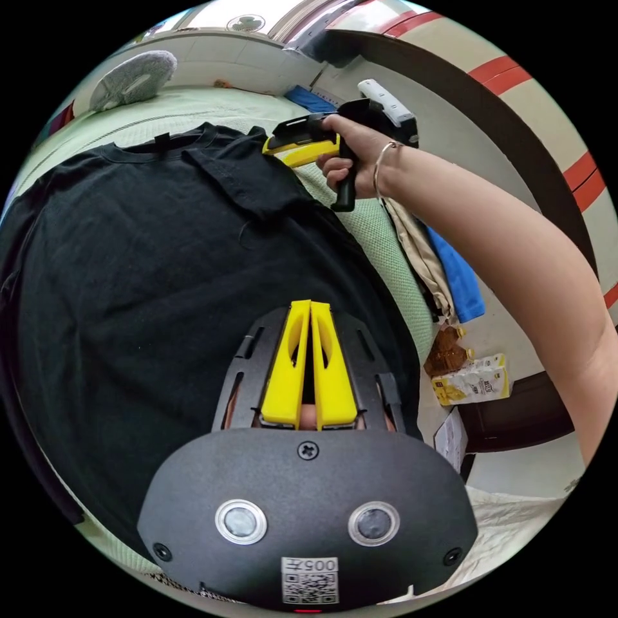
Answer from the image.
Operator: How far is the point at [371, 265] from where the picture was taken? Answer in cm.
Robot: ~24.5 cm
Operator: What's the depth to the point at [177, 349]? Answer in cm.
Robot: ~12.1 cm
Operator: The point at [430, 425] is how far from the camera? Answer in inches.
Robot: ~42.7 in
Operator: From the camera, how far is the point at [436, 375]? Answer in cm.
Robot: ~120.0 cm
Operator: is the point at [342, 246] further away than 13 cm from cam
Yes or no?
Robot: yes
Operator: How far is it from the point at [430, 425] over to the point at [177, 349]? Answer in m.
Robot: ~1.668 m
